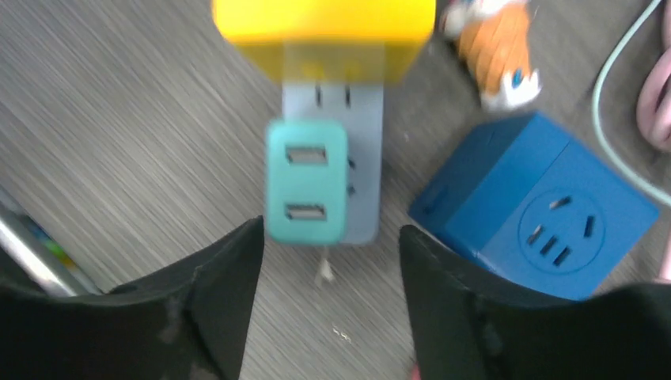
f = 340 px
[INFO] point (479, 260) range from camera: 122 mm
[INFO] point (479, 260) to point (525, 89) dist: 82 mm
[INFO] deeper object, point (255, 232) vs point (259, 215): Point (259, 215)
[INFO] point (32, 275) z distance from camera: 186 mm
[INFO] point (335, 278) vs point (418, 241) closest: Point (418, 241)
